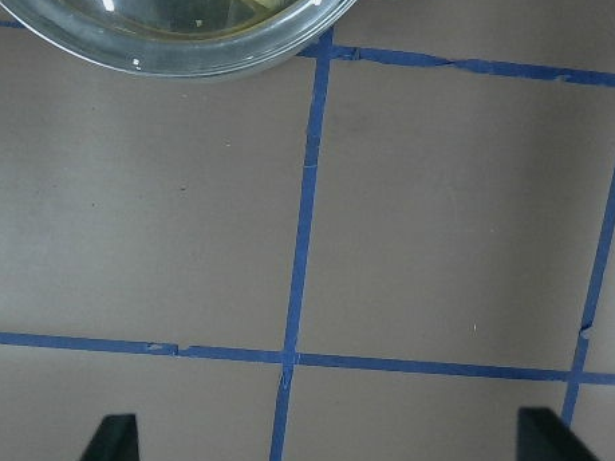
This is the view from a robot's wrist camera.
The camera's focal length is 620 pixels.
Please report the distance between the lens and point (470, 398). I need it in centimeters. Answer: 52.1
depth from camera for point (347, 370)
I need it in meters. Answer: 0.505
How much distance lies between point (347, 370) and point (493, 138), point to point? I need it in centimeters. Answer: 21.4
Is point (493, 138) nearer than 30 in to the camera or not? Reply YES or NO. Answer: YES
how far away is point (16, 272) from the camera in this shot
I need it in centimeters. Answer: 46.1
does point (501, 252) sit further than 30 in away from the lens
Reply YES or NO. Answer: NO
